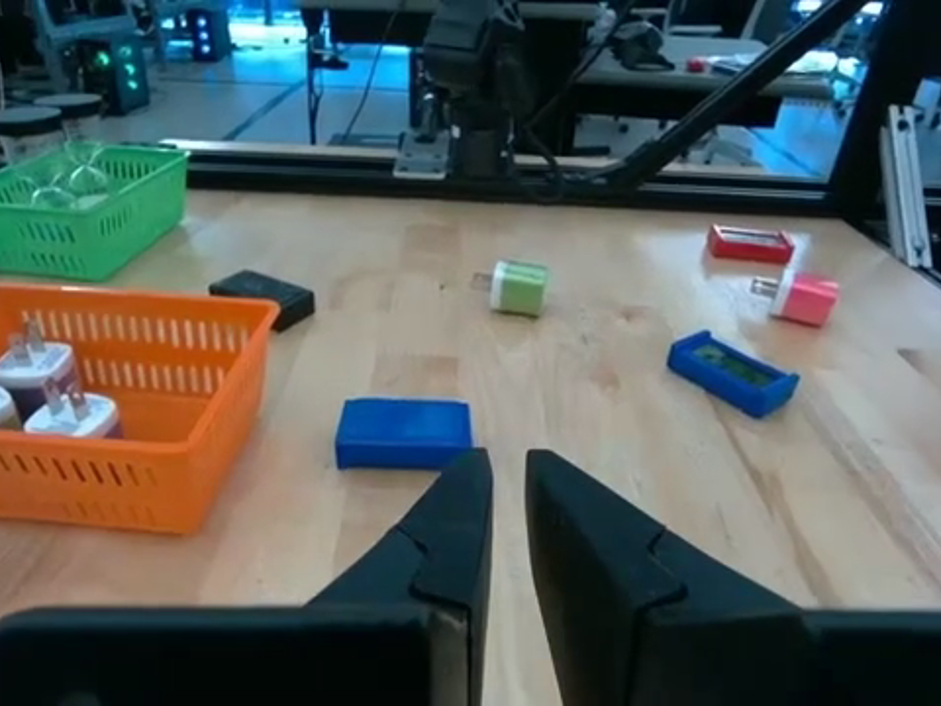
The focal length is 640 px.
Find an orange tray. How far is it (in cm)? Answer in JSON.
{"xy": [169, 346], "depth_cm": 31.4}
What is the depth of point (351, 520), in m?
0.265
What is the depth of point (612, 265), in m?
0.496
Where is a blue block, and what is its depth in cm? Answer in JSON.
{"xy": [395, 432], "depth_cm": 29.0}
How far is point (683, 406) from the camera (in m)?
0.342
